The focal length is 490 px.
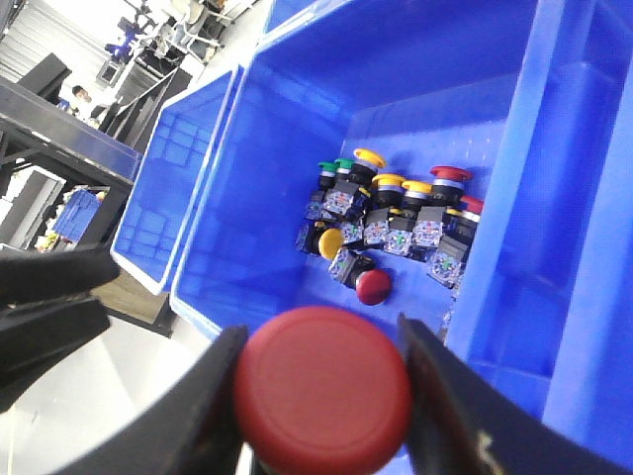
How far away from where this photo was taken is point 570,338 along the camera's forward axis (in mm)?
177

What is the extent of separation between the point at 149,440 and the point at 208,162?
0.574 meters

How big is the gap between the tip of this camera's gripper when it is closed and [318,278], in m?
0.492

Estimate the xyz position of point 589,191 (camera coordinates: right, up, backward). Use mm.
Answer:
(133, 17, -236)

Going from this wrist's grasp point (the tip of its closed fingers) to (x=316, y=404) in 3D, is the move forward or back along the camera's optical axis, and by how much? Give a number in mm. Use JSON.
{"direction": "back", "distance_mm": 19}

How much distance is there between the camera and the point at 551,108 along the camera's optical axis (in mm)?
228

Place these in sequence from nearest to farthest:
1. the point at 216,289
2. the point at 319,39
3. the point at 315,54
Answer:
the point at 319,39, the point at 315,54, the point at 216,289

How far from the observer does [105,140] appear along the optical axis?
96.8 centimetres

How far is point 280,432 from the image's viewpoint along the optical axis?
94 millimetres

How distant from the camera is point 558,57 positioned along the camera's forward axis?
22.9 cm

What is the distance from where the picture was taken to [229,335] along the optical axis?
0.105m

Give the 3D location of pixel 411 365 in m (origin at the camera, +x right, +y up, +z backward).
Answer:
(0.020, -0.029, -0.100)

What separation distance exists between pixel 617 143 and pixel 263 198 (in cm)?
45.8

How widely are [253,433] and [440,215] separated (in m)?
0.370

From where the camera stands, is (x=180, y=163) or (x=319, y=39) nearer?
(x=319, y=39)

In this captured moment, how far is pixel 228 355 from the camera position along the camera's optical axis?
0.096 meters

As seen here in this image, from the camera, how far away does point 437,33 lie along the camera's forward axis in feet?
1.398

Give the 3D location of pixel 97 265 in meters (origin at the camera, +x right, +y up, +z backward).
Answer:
(-0.130, -0.024, -0.294)

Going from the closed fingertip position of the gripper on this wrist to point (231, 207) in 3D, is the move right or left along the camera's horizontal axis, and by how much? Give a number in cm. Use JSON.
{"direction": "left", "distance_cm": 10.2}

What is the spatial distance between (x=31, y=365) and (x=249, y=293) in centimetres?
40.0

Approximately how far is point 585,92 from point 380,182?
0.294 m

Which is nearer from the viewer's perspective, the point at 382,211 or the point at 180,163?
the point at 382,211

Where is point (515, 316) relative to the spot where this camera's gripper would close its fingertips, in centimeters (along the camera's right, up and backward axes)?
(8.9, -0.9, -10.8)

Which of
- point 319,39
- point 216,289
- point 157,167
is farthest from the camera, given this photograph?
point 157,167

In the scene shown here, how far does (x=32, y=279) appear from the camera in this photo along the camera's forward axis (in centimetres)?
26.4

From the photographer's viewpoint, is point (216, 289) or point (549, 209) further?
point (216, 289)

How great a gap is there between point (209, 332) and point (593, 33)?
1.190ft
